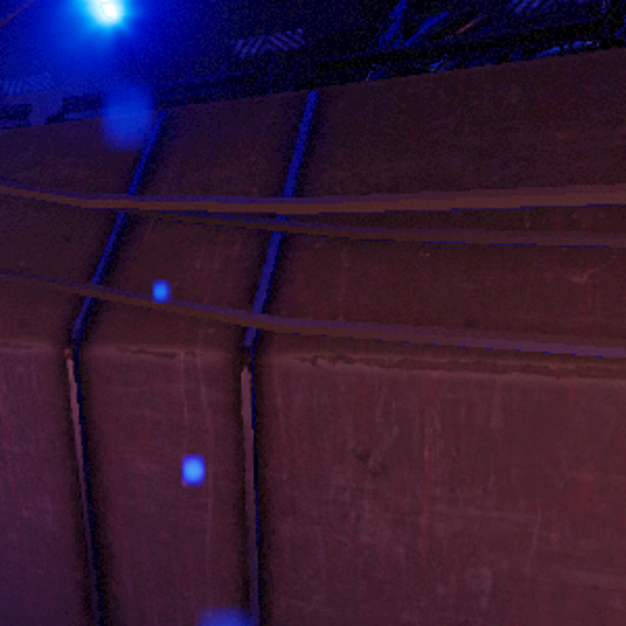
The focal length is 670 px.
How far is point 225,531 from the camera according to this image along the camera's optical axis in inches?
189

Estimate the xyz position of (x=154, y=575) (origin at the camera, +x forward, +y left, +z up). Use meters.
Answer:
(5.04, 1.27, -2.11)

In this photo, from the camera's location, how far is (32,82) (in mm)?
13267

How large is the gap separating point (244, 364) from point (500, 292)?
1649 mm

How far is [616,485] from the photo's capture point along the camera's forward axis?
411 centimetres

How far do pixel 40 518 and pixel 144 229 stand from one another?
2.63 meters

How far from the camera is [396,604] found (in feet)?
15.0

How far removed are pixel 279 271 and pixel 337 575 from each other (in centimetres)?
218

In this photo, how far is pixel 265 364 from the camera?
451 cm

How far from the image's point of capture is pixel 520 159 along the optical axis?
16.7ft

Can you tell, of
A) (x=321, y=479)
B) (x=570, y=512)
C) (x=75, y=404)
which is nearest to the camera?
(x=570, y=512)

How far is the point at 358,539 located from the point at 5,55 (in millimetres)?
12510

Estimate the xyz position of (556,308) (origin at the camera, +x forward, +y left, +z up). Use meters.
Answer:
(4.33, -1.37, 0.00)

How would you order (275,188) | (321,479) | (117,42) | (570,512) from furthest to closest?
(117,42)
(275,188)
(321,479)
(570,512)

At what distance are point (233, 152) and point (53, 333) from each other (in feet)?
7.17

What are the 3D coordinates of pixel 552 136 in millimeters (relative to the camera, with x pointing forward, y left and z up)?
(5148, -1563, 1185)

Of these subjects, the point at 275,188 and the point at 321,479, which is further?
the point at 275,188

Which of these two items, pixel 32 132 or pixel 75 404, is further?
pixel 32 132

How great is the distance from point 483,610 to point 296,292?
2398mm

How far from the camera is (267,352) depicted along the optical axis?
4.52m

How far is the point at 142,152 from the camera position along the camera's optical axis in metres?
5.98

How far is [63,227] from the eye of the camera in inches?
226

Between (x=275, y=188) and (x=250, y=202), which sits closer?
(x=250, y=202)
